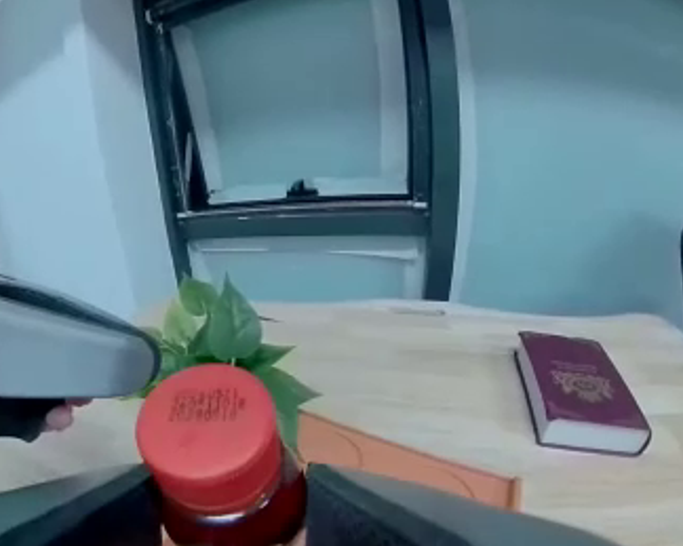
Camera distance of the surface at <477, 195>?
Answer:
104.0 centimetres.
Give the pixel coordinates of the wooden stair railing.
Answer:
The camera can't see the wooden stair railing from here.
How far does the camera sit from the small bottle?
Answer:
5.2 centimetres.
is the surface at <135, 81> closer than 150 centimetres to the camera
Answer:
Yes.
